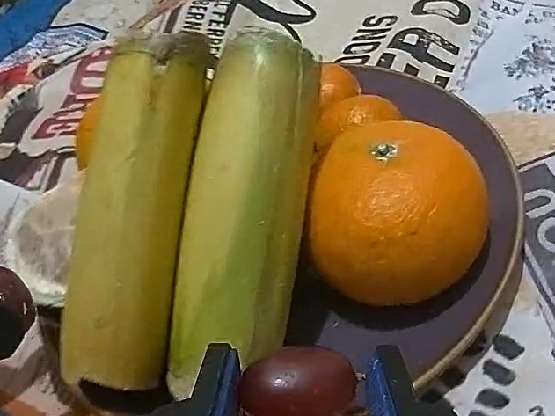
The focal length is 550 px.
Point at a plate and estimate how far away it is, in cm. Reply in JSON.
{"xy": [433, 332], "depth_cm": 15.8}
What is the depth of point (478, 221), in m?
0.158
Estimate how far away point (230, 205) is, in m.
0.149
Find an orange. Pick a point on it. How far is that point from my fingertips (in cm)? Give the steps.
Where the fingertips would meet: pixel (301, 382), depth: about 12.9 cm
Orange: pixel (398, 198), depth: about 15.3 cm
Ahead = object depth - fingertip depth = 15.3 - 12.9 = 2.4 cm
Right of the fingertips: about 2.8 cm
Down from the fingertips: about -4.6 cm
Distance = sqrt(ahead^2 + right^2 + down^2) = sqrt(2.4^2 + 2.8^2 + (-4.6)^2) = 5.9 cm
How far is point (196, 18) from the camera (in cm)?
36.2
